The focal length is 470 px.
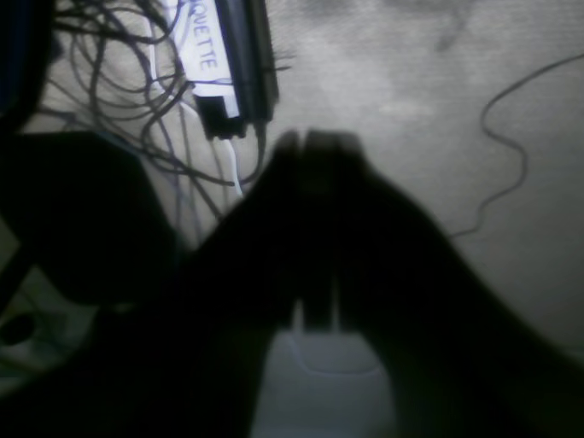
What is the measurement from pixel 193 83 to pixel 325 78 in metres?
0.193

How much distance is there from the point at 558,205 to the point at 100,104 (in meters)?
0.797

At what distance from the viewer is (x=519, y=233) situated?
859 millimetres

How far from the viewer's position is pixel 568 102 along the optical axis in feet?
2.236

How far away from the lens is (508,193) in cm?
80.2

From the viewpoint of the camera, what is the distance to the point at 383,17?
623 millimetres

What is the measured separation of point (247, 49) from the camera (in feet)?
2.093

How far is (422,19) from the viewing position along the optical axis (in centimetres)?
62.1

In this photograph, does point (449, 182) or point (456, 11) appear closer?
point (456, 11)

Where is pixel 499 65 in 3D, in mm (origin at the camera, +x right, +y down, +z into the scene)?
(306, -227, 659)

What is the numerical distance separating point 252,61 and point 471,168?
40.6 cm

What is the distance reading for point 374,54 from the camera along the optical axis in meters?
0.655

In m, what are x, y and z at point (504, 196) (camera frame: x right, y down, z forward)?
(0.379, -0.040, 0.808)

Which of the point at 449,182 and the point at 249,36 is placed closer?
the point at 249,36

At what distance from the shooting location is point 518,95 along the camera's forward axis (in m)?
0.681

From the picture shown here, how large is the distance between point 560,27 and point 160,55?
1.874 feet
